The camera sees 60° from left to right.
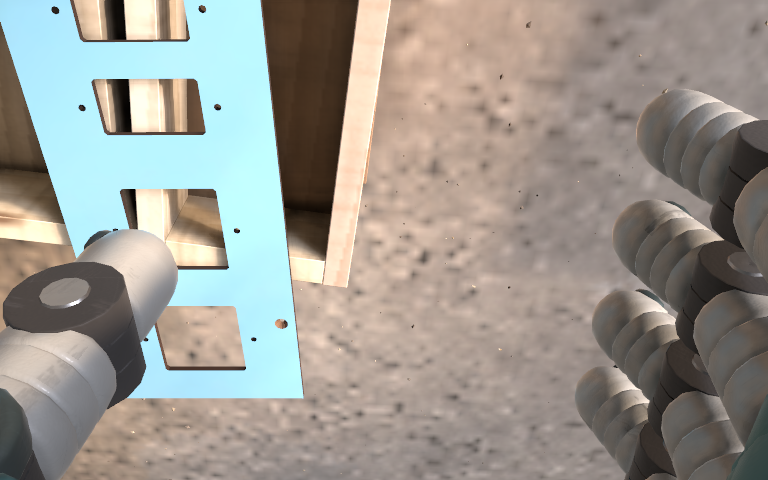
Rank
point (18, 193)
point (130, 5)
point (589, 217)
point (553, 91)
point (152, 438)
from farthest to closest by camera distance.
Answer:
point (152, 438)
point (589, 217)
point (553, 91)
point (18, 193)
point (130, 5)

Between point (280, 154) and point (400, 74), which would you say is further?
point (400, 74)

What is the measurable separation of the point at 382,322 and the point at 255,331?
0.231 metres

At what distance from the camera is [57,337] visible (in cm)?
11.0

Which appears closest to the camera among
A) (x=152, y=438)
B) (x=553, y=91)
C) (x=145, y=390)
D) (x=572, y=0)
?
(x=145, y=390)

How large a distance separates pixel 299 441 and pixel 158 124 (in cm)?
40.7

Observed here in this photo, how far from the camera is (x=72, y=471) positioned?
1.975 feet

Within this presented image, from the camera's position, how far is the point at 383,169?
431 mm

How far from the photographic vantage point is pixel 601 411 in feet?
0.497

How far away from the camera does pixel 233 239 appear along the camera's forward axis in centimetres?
25.3

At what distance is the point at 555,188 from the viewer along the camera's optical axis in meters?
0.437

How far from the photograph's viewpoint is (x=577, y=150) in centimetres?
42.2

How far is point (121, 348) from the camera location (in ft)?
0.399

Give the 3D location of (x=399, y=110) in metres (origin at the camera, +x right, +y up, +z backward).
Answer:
(0.009, 0.079, -0.409)

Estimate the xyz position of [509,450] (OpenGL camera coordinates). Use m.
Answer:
(0.109, -0.183, -0.580)

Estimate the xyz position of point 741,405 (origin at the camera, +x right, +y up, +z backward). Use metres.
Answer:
(0.051, -0.024, -0.095)

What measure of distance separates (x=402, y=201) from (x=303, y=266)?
190 mm

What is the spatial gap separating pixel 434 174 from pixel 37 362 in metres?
0.345

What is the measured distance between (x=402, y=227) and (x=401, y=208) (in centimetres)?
1.5

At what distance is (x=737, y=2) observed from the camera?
37.2 centimetres

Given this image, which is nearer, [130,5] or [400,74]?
[130,5]

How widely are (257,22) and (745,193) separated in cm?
15.6

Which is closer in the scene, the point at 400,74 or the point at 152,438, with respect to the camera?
the point at 400,74
